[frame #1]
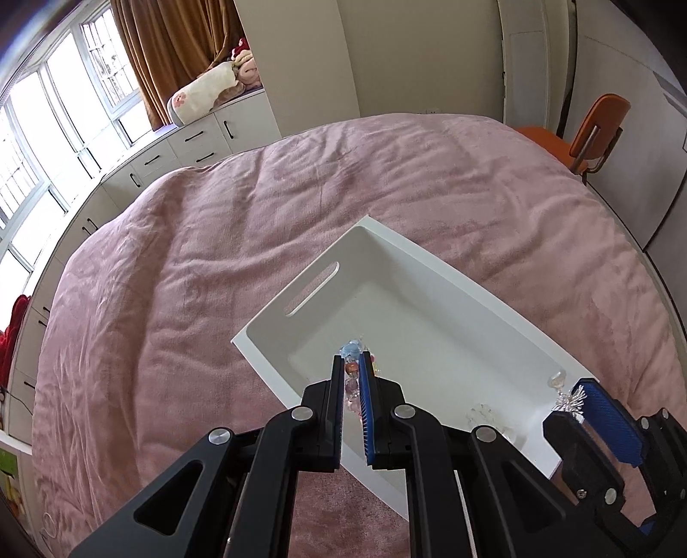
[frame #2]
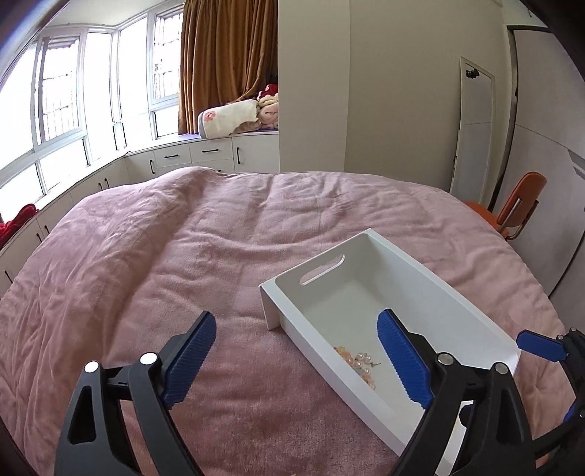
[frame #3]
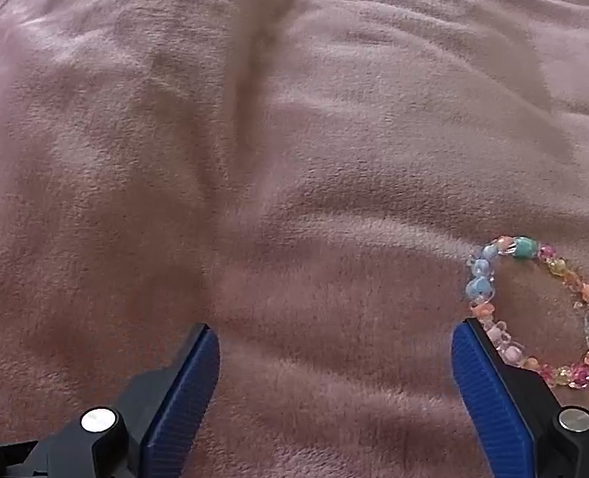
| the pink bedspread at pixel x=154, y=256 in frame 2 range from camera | 392 millimetres. |
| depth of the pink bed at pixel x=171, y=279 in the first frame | 387 millimetres. |
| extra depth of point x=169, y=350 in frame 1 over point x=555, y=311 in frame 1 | 50 millimetres. |
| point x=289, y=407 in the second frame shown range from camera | 214 millimetres. |
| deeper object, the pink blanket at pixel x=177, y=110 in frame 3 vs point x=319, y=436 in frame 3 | The pink blanket at pixel x=177, y=110 in frame 3. |
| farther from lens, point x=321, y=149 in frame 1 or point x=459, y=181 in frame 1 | Point x=321, y=149 in frame 1. |
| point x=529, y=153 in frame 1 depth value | 418 millimetres. |
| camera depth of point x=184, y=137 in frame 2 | 1591 millimetres. |
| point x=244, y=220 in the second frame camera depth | 512 millimetres. |
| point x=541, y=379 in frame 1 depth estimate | 192 millimetres. |
